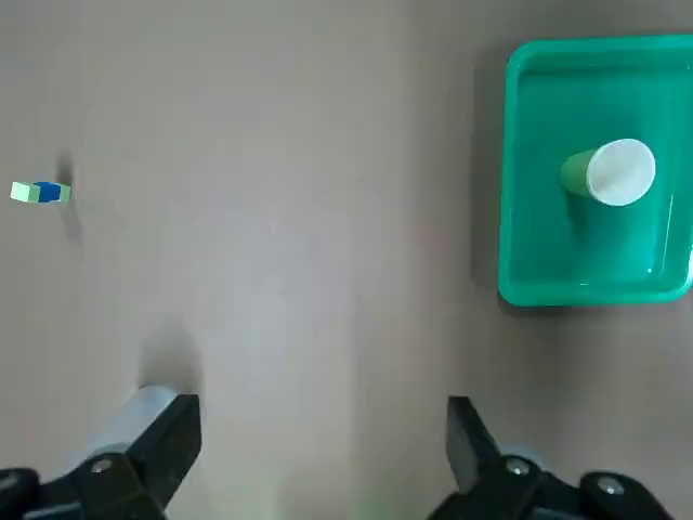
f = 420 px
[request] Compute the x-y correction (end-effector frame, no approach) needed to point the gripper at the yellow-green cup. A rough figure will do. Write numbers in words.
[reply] right twenty-nine centimetres / up eleven centimetres
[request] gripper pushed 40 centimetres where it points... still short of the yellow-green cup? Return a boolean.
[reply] false
